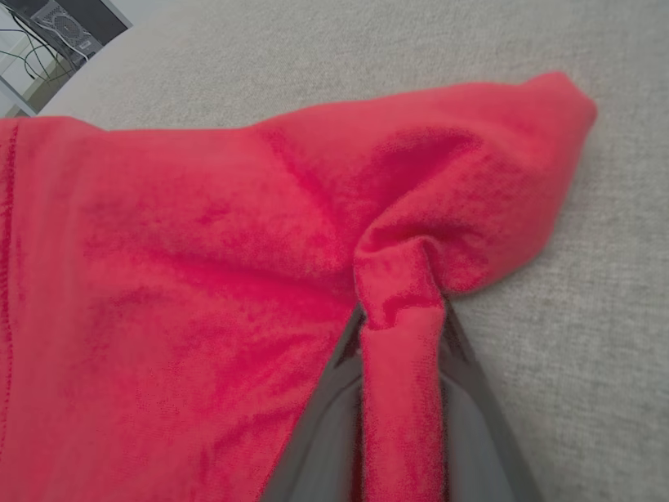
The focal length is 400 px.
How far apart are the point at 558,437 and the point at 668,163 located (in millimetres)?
70

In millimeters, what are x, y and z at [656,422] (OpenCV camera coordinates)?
(60, 32, 68)

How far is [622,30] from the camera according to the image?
0.115 metres

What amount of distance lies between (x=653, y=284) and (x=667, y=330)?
0.010 metres

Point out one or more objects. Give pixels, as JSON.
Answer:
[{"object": "garment", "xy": [397, 367]}]

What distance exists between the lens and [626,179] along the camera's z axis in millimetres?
90

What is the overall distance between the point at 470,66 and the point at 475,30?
1.9 cm

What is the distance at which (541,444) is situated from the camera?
0.251ft

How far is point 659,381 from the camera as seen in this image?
7.0 cm

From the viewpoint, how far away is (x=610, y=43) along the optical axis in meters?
0.114

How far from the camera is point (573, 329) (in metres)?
0.082

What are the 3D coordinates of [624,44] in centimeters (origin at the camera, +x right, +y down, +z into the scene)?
(9.0, -6.5, 11.1)

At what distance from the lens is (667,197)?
83 mm

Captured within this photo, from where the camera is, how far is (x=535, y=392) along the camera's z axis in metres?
0.081
